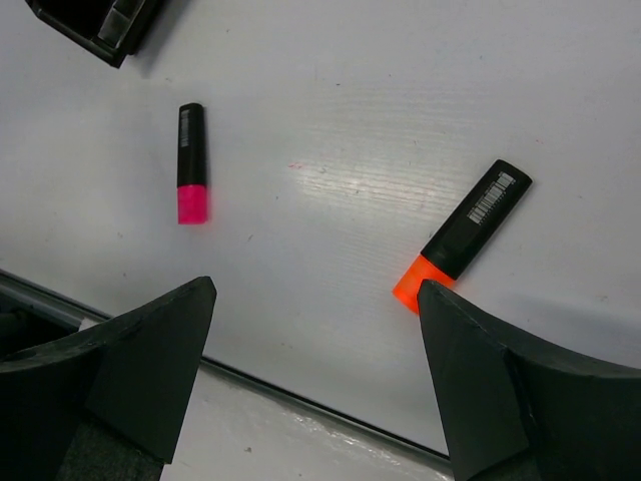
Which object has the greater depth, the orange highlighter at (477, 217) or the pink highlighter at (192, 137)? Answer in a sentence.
Given the orange highlighter at (477, 217) and the pink highlighter at (192, 137), the farther one from the lens is the pink highlighter.
